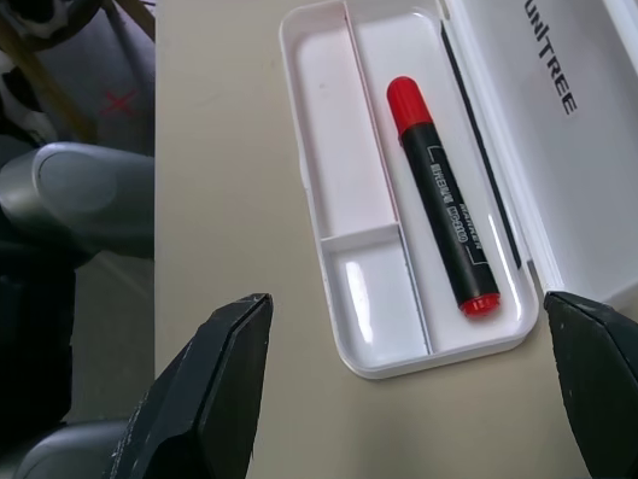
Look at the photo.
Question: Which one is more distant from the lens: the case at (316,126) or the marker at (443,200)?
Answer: The case

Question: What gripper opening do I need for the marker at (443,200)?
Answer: 17 mm

